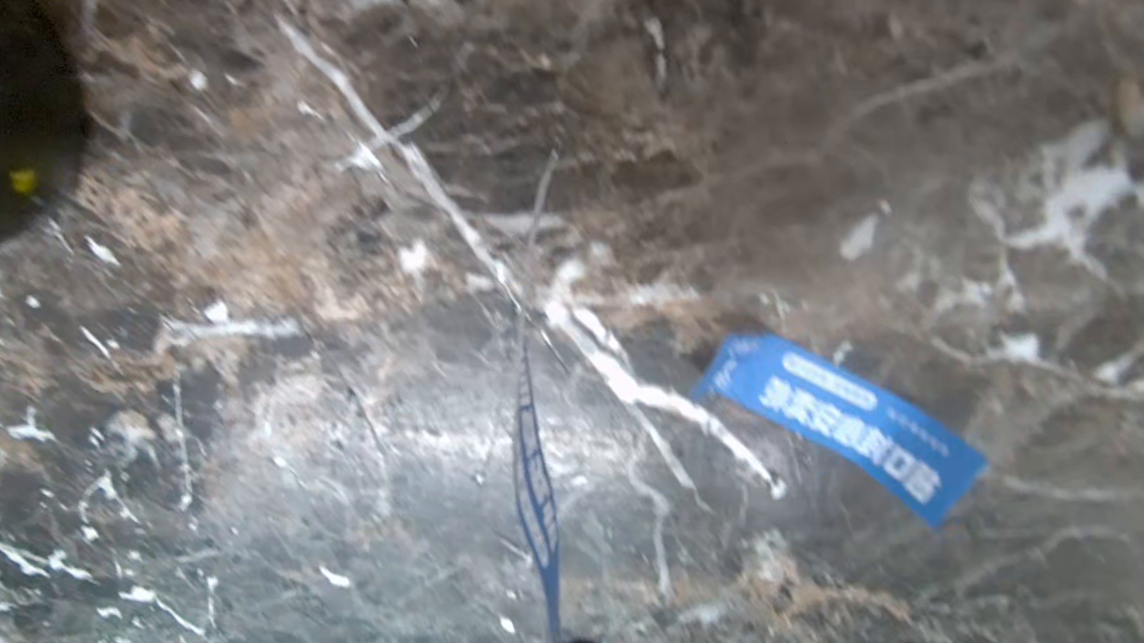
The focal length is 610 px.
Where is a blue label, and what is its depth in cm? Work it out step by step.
Location: (837, 426)
Endpoints: (829, 448), (867, 381)
Size in the image = √((867 - 829)² + (448 - 381)²) = 77 px
Physical size ≈ 2.0 cm
Depth = focal length · physical size / size in the image = 610 · 2.0 / 77 = 15.8 cm
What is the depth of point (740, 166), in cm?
14.7
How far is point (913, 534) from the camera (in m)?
0.170
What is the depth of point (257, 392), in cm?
18.1
